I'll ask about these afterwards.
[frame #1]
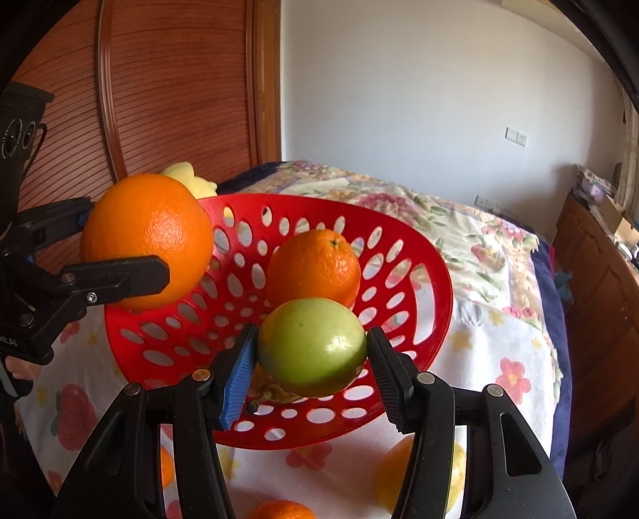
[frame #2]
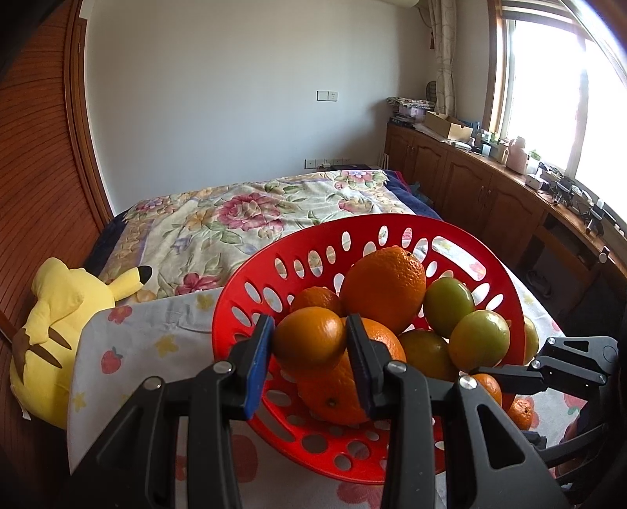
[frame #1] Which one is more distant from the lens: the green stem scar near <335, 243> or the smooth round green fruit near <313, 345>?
It would be the green stem scar.
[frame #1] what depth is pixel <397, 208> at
Roughly 38 inches from the viewpoint.
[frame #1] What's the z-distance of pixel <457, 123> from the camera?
51 inches from the camera.
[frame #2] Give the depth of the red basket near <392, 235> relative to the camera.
Depth: 10 inches.
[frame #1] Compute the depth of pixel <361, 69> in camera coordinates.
Estimated at 55 inches.
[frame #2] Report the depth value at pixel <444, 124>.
Roughly 50 inches.
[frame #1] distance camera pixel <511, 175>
Somewhere near 50 inches.
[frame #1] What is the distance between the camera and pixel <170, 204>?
Maybe 4 inches.
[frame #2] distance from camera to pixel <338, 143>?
That's 74 inches.
